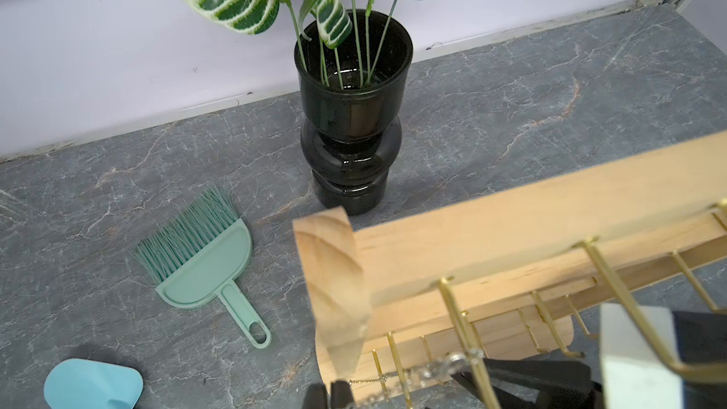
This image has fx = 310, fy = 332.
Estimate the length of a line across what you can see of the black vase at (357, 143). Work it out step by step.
Actual span ≈ 17.6 cm
Opposite edges: (352, 32), (361, 212)
Apparent span = sqrt((361 - 352)^2 + (212 - 32)^2) = 180 px
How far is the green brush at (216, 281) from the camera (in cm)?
37.3
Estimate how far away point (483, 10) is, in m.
0.480
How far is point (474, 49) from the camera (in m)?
0.490
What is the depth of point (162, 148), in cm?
45.5
